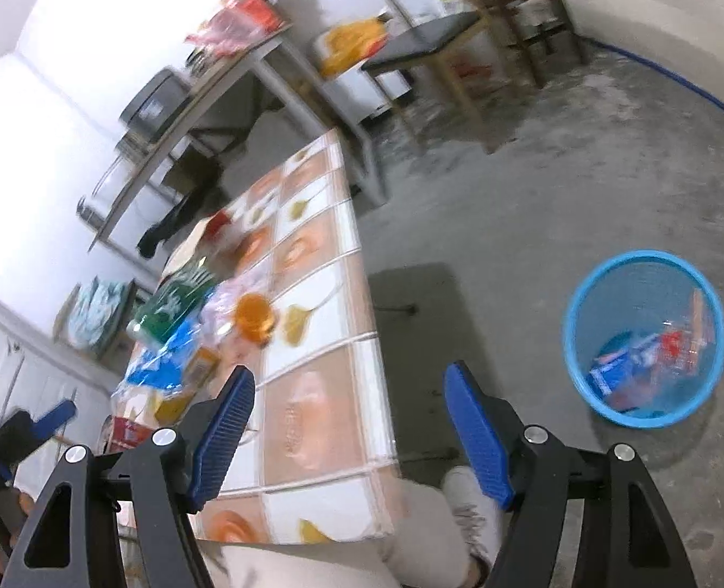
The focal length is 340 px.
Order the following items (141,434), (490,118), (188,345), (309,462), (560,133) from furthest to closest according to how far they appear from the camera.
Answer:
(490,118) → (560,133) → (188,345) → (141,434) → (309,462)

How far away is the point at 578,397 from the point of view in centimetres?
50.4

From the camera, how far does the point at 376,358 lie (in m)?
0.228

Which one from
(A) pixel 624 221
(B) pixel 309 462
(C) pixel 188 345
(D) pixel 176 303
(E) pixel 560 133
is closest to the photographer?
(B) pixel 309 462

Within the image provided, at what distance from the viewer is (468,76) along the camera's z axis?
1.170m

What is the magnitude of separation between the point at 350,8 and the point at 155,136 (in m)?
1.551

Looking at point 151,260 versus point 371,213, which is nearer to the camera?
point 371,213

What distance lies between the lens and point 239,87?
5.231 ft

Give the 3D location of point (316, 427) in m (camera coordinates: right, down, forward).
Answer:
(-0.032, 0.094, 0.222)

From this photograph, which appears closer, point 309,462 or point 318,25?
point 309,462

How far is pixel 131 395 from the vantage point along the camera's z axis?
1.577 feet

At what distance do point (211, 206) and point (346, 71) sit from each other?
1.008 m

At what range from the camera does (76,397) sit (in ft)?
4.584

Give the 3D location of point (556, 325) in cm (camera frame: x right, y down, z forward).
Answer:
(40.3, 6.6, 60.7)

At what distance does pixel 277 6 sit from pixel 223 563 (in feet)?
8.156

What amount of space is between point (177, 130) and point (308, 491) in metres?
1.134

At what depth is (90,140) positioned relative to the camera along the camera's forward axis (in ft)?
5.823

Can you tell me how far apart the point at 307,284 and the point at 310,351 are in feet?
0.259

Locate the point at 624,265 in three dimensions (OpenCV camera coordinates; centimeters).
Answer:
(39.6, -4.0, 38.7)

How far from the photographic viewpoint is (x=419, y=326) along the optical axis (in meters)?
0.826

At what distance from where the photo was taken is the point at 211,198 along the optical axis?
1.443 meters

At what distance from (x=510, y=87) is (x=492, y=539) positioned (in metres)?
1.521
